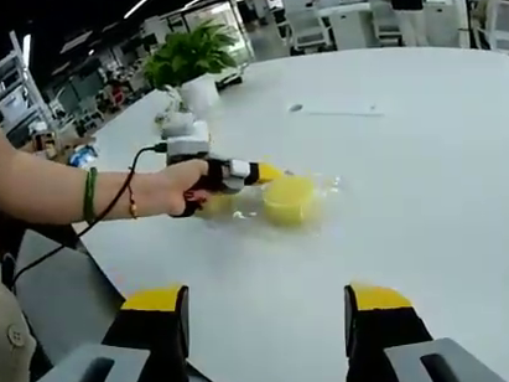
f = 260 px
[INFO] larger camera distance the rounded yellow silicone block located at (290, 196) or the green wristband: the rounded yellow silicone block
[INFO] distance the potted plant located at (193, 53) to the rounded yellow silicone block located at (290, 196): 0.73 m
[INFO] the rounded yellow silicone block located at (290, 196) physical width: 0.07 m
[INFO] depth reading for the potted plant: 0.85 m
